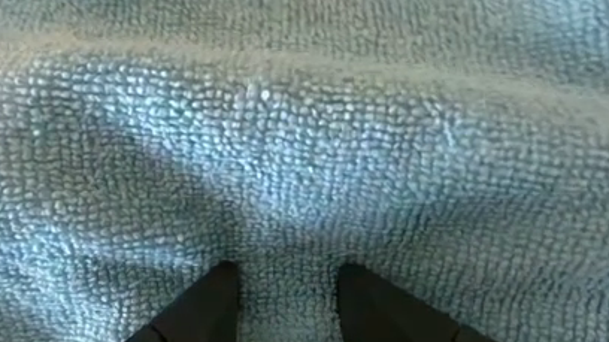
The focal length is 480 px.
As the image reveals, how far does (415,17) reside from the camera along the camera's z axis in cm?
11.2

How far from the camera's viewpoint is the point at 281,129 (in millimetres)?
95

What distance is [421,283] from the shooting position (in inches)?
4.10

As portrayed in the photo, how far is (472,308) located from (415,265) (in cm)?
1.5

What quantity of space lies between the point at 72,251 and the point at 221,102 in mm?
43

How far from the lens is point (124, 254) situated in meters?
0.10

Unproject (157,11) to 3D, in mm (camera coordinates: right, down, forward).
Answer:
(-33, -36, 107)

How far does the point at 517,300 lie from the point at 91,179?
0.303 ft

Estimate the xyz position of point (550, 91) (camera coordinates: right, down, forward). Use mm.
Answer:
(51, -16, 108)

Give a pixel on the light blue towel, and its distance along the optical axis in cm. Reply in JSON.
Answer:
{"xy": [282, 230], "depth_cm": 10.1}

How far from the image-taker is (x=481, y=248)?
104 millimetres

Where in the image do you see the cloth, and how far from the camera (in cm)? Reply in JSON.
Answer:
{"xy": [282, 274], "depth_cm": 10.2}

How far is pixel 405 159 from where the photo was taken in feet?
0.32

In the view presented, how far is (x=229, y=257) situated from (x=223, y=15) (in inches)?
2.09

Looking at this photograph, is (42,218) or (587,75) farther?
(587,75)

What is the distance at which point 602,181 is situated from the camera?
0.10m

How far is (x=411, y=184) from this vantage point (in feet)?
0.33
